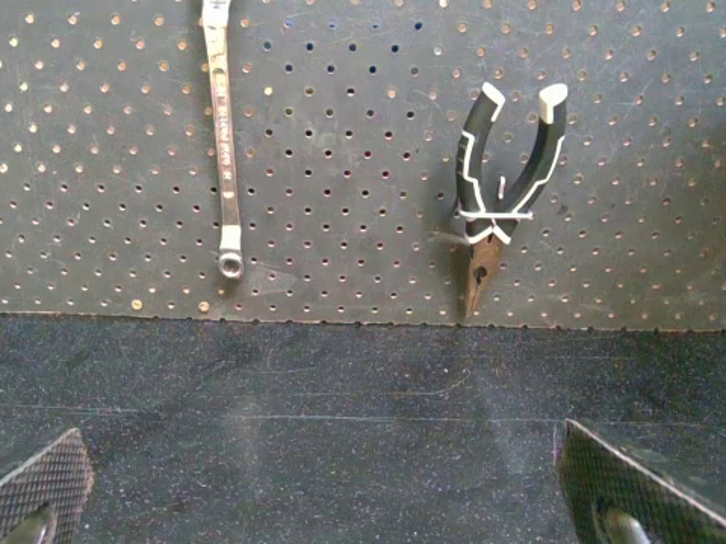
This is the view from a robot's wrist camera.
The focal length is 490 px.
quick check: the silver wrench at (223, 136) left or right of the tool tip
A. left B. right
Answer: A
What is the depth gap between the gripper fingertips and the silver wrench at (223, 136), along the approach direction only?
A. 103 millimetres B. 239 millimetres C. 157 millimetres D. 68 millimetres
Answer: B
